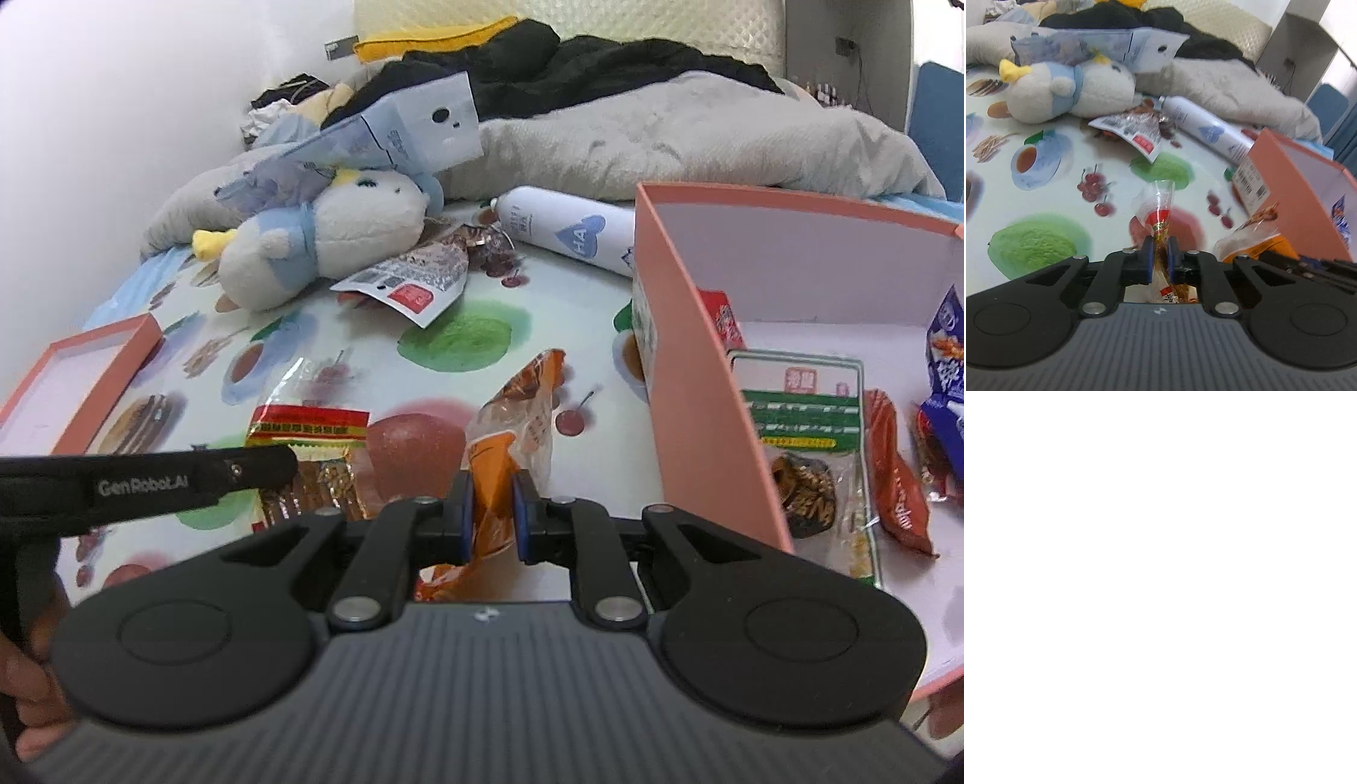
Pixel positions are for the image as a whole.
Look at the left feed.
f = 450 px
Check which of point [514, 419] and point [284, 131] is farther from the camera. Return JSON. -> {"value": "point [284, 131]"}
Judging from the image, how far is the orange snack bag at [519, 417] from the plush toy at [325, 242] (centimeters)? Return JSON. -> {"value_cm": 31.9}
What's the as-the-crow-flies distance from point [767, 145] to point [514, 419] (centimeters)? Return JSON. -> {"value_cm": 54.2}
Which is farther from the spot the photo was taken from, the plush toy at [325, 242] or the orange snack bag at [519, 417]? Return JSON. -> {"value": "plush toy"}
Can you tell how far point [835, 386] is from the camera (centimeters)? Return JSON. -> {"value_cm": 20.0}
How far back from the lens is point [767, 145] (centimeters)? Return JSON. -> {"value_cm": 43.4}
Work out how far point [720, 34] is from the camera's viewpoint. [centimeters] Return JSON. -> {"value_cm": 122.4}
